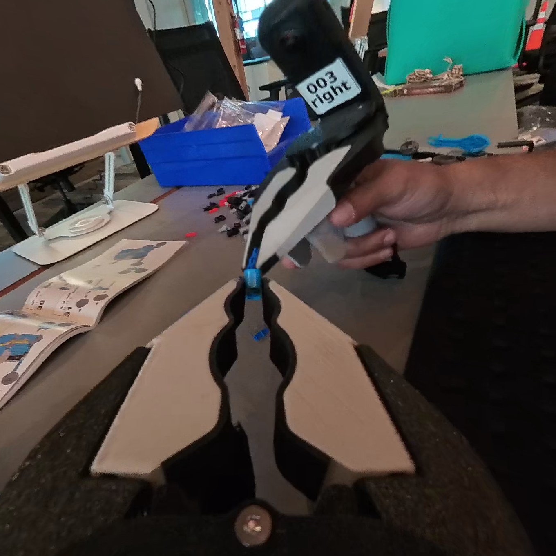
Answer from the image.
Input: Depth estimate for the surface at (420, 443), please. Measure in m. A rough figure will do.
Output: 0.07 m
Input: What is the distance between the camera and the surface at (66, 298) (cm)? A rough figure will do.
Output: 36 cm
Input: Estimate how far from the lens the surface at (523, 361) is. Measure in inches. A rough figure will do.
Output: 8 in
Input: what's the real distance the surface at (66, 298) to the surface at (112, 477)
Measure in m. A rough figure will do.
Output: 0.37 m
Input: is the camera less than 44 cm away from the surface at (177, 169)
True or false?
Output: False
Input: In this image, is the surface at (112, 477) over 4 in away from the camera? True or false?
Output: False
